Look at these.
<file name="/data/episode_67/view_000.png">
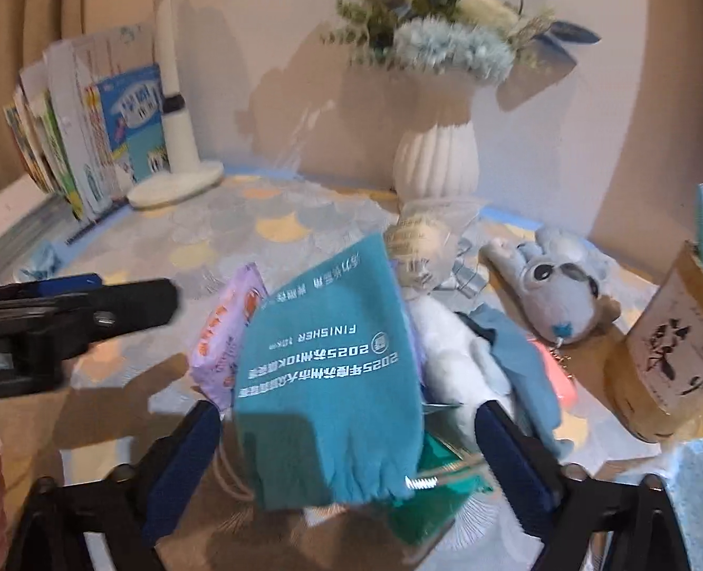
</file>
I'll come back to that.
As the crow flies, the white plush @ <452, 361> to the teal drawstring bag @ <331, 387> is 2.1 inches.
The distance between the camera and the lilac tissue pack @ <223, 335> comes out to 6.5 inches.
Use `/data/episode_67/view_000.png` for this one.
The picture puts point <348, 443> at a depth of 4.5 inches.
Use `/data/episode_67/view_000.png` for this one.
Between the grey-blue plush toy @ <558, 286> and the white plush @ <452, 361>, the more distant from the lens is the grey-blue plush toy.
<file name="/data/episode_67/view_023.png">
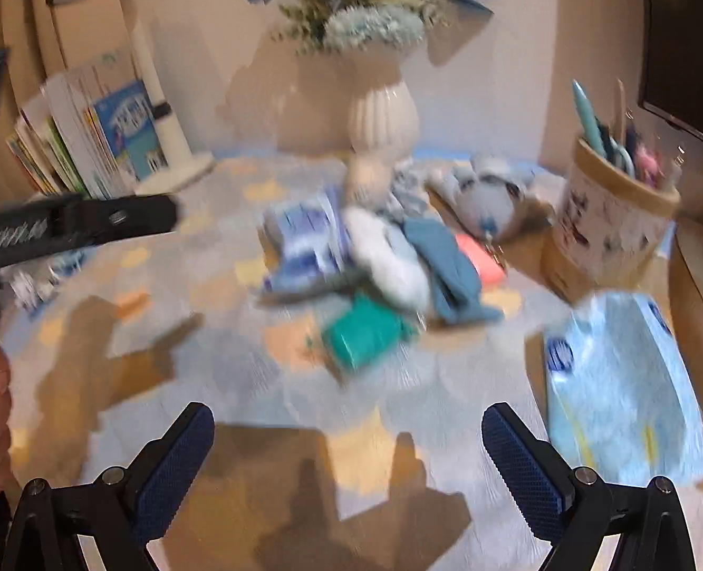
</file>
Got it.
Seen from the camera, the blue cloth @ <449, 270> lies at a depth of 7.8 inches.
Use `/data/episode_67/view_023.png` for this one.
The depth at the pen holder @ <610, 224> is 6.4 inches.
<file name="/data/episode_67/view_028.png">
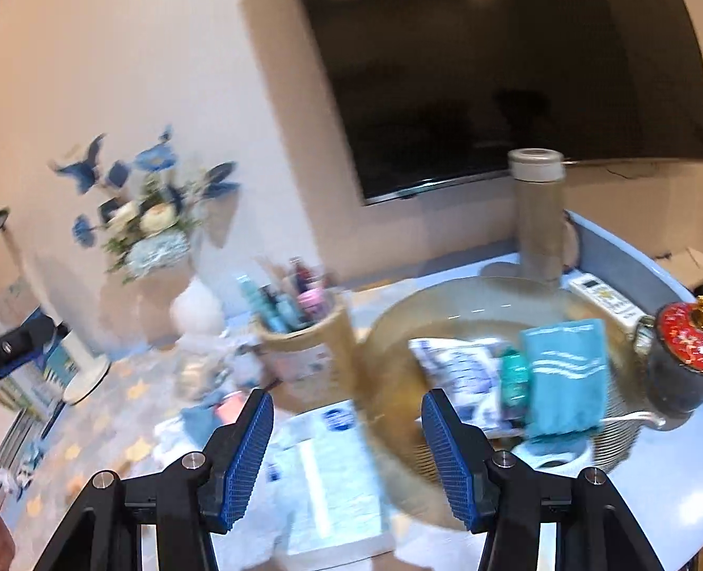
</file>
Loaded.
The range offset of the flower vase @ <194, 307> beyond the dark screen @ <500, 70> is 5.4 inches.
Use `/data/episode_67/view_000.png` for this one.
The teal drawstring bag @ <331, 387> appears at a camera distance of 5.2 inches.
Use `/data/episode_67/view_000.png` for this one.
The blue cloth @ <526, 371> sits 5.4 inches from the camera.
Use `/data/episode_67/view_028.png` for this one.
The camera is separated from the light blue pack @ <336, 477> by 8.2 inches.
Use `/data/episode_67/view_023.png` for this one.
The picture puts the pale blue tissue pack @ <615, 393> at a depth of 5.1 inches.
